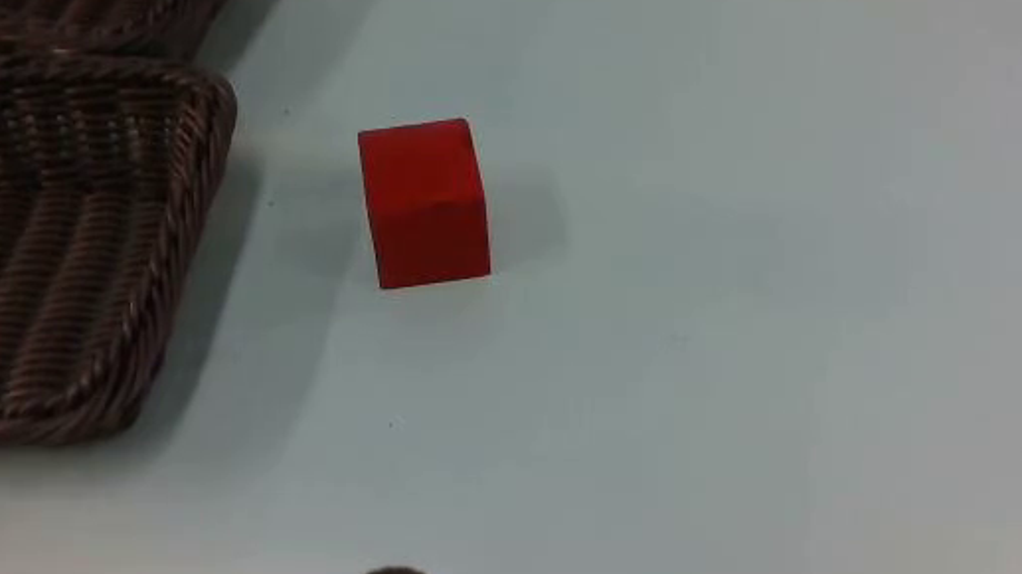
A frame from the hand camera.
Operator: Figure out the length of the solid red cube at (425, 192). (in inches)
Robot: 2.6 inches
